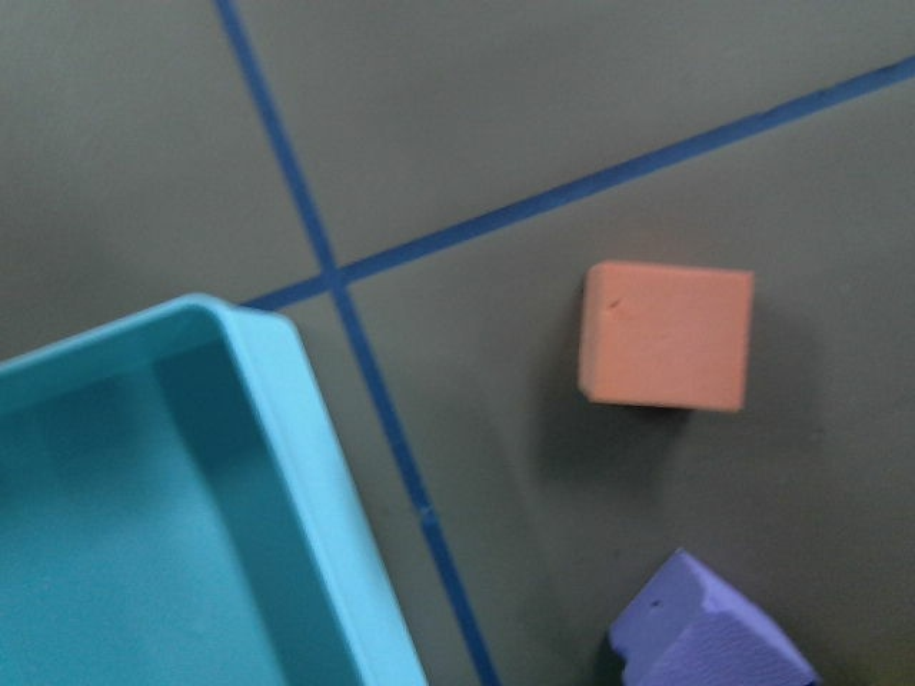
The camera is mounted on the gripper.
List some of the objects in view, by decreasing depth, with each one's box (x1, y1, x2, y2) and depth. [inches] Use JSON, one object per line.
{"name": "blue plastic bin", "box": [0, 296, 426, 686], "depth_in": 14.4}
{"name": "purple block", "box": [610, 550, 819, 686], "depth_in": 11.8}
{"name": "orange cube", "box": [579, 262, 753, 412], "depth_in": 11.3}

